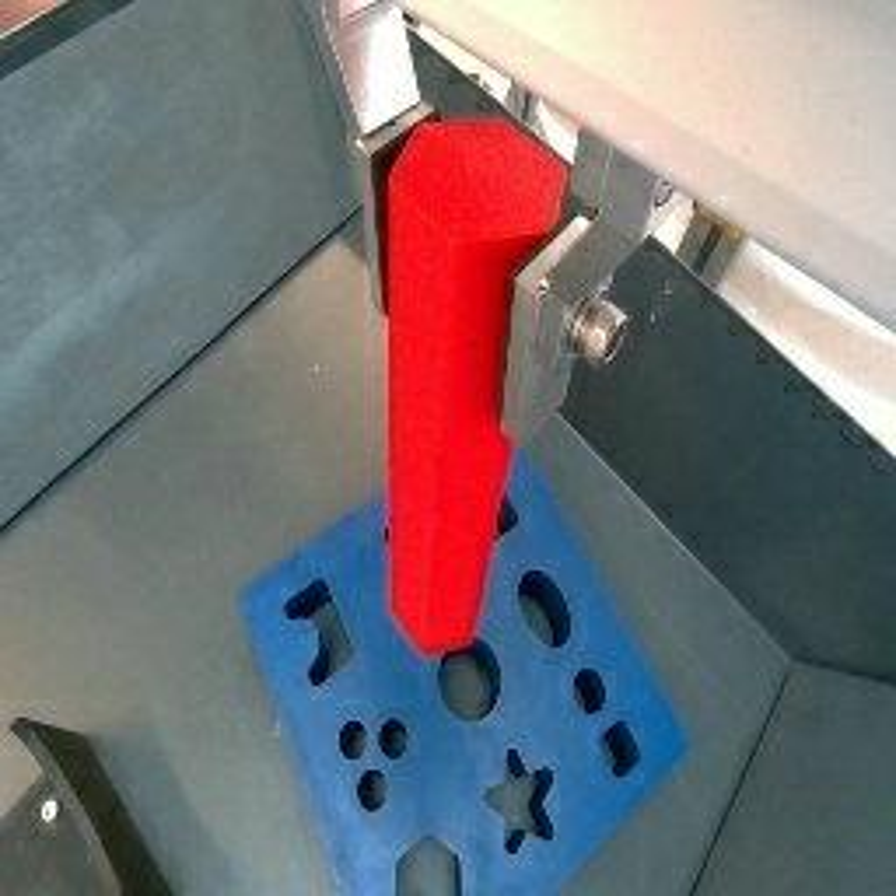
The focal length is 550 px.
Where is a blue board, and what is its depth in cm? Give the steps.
Position in the image: (512, 757)
Edges: (295, 755), (628, 637)
Size in the image = sqrt((628 - 295)**2 + (755 - 637)**2) = 353 px
Physical size ~ 23.5 cm
Depth = focal length * physical size / size in the image = 550 * 23.5 / 353 = 36.6 cm
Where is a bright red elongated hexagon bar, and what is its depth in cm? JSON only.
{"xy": [467, 204], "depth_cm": 11.7}
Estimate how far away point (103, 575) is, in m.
0.434
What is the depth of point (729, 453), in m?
0.406
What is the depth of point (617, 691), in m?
0.374
